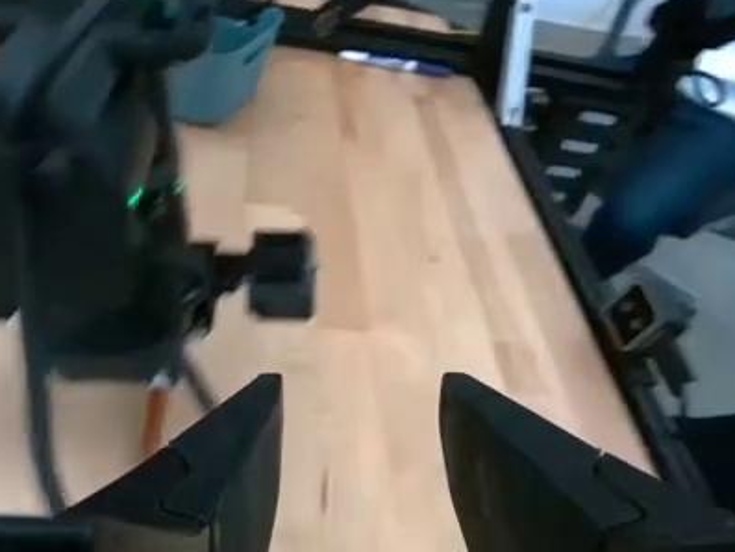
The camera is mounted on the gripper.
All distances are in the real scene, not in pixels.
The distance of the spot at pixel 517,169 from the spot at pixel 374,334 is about 32.3 centimeters.
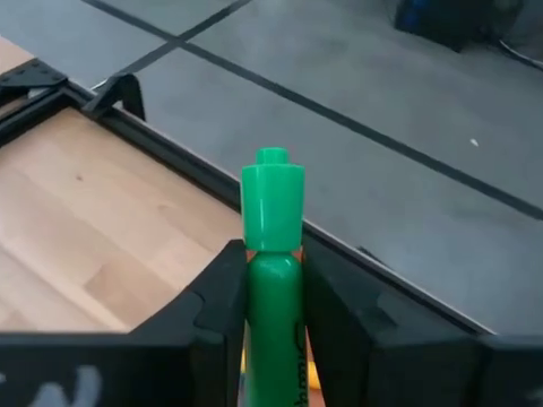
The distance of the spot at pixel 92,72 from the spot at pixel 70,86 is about 176.7 centimeters.
